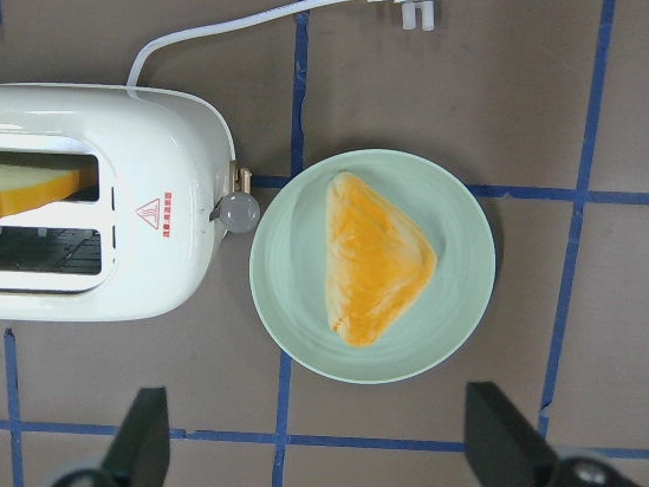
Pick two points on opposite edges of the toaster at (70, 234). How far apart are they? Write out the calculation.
Real span: about 13.3 cm
Endpoints: (70, 85), (70, 319)
Span in the image = 319 - 85 = 234 px
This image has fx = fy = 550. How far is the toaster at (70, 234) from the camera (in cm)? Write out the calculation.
Distance = focal length * real span / span in the image = 550 * 13.3 / 234 = 31.3 cm
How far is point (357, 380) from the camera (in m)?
0.46
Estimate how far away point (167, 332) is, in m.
0.48
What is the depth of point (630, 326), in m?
0.48
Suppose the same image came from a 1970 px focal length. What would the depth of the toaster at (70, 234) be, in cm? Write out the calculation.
Distance = focal length * real span / span in the image = 1970 * 13.3 / 234 = 112.0 cm
